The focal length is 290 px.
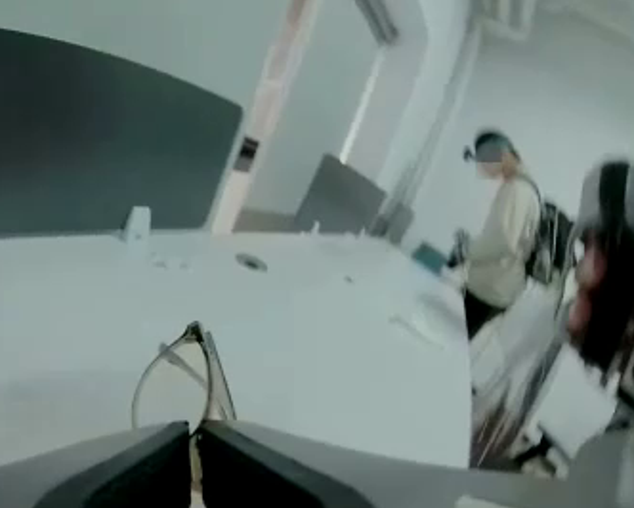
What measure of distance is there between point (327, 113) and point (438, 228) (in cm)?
155.4

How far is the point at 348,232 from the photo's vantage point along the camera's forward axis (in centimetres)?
130.5

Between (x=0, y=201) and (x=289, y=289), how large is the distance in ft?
1.574

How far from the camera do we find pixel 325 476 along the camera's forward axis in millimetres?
68

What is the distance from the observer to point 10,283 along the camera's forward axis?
184 mm

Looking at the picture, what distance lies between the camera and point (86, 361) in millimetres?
179

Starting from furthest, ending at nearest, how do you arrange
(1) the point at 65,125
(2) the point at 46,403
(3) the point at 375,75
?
1. (3) the point at 375,75
2. (1) the point at 65,125
3. (2) the point at 46,403

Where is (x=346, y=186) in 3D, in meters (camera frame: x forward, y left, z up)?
(1.042, -0.106, 0.232)

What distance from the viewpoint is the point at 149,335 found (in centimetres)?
25.3

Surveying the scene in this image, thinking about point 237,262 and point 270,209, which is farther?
point 270,209

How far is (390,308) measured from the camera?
763mm

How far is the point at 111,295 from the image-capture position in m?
0.267

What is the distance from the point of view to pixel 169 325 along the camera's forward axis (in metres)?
0.282

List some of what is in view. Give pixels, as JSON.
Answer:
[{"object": "glasses", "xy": [176, 373]}]

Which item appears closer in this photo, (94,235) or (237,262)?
(94,235)

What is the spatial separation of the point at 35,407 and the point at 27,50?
35.1 centimetres

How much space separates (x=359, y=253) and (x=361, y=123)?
78.3 centimetres

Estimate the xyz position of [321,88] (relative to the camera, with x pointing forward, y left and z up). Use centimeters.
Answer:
(113.7, -5.3, 65.5)
